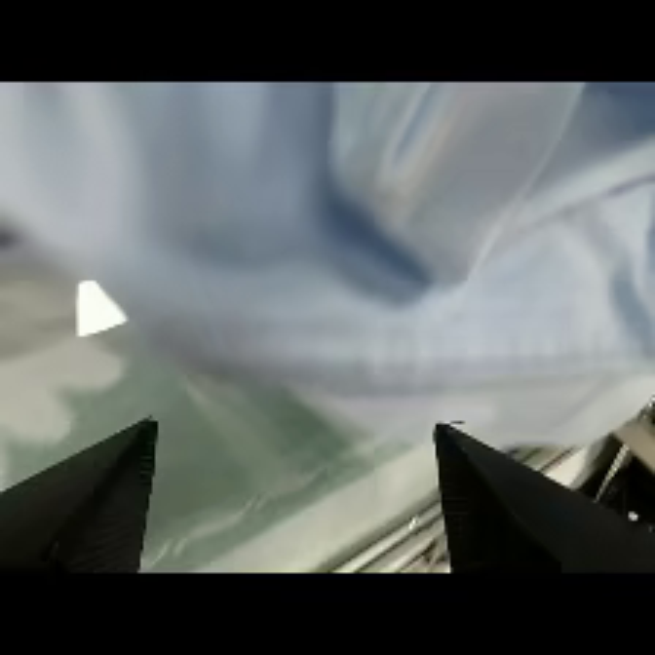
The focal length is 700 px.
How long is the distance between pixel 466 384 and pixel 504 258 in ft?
0.23

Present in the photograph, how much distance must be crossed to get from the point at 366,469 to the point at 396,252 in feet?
0.37

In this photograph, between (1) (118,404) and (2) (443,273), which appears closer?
(1) (118,404)

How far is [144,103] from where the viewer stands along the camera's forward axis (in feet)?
0.53

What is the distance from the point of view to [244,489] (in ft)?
0.86

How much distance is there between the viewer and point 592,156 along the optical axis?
1.040 feet

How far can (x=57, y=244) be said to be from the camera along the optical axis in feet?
0.53

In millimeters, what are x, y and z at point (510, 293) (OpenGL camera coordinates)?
(96, 21, -328)

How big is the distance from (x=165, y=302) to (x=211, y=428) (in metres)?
0.06

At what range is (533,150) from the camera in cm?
28.2

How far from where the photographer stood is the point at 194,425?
22.4cm

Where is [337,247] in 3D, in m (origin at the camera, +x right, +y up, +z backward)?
(0.011, 0.030, -0.230)

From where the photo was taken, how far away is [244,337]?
220 mm

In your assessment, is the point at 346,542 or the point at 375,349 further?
the point at 346,542

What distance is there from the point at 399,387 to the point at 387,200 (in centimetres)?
9.6

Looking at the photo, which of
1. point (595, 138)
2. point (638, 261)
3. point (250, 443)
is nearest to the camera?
point (250, 443)

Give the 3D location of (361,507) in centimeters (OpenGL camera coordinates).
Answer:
(2.6, -8.0, -33.3)

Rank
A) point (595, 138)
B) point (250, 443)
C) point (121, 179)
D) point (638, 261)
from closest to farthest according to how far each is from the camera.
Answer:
1. point (121, 179)
2. point (250, 443)
3. point (595, 138)
4. point (638, 261)

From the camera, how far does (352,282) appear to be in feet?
0.80

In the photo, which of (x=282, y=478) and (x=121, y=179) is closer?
(x=121, y=179)

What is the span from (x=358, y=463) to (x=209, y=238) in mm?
153

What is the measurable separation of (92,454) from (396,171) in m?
0.16

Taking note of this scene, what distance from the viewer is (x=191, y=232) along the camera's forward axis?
18.7 cm
